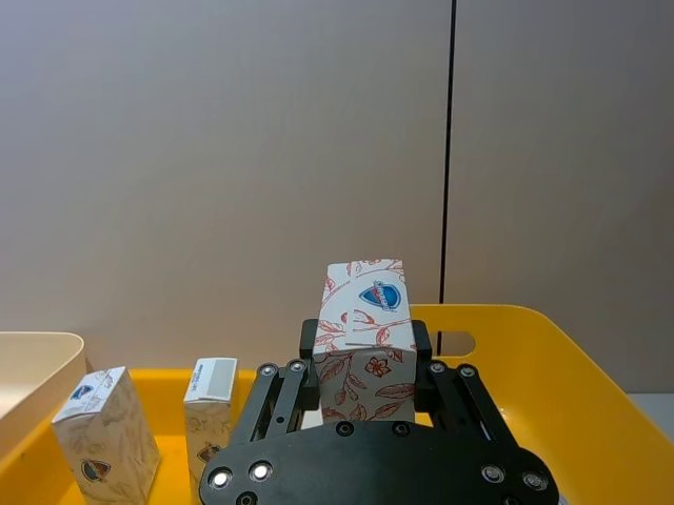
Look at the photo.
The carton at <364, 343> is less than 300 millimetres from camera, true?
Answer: Yep.
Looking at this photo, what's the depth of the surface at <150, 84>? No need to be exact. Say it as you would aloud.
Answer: Three hundred eighty-nine millimetres.
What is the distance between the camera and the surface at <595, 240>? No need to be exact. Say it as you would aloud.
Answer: Four hundred sixteen millimetres.
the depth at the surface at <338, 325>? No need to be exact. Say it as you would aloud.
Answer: One hundred fifty-five millimetres.
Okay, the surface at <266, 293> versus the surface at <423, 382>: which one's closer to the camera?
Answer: The surface at <423, 382>.
